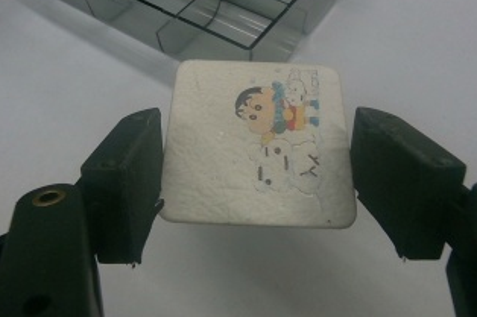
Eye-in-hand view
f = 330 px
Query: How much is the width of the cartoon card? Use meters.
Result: 0.052 meters
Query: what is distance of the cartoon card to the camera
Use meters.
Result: 0.091 meters
